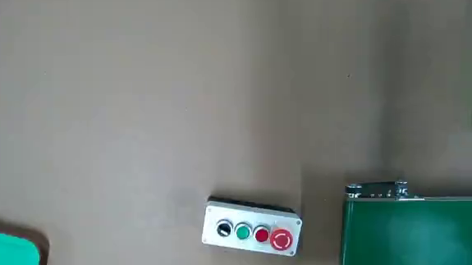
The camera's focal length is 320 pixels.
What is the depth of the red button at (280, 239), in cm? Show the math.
Actual size ~ 3.8 cm
Opposite edges: (270, 239), (292, 239)
Size in the image = 292 - 270 = 22 px
Depth = focal length * actual size / size in the image = 320 * 3.8 / 22 = 55.3 cm
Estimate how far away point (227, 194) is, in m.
0.620
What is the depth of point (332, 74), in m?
0.576
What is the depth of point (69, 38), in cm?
56.6
